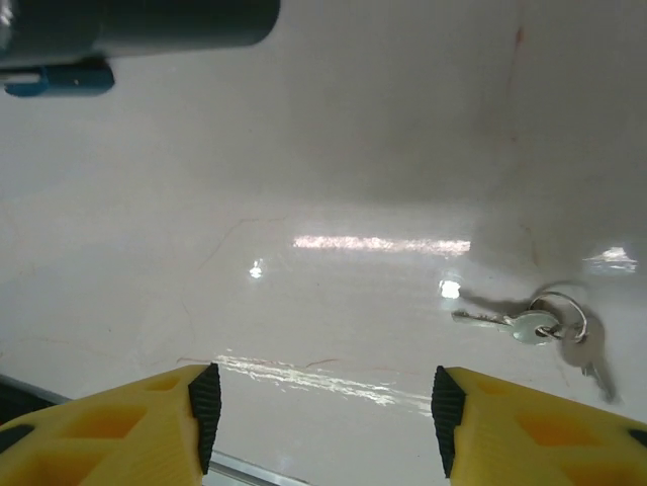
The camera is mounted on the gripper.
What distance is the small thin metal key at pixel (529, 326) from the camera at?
11.8cm.
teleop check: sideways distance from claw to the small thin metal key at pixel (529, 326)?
6.1cm right.
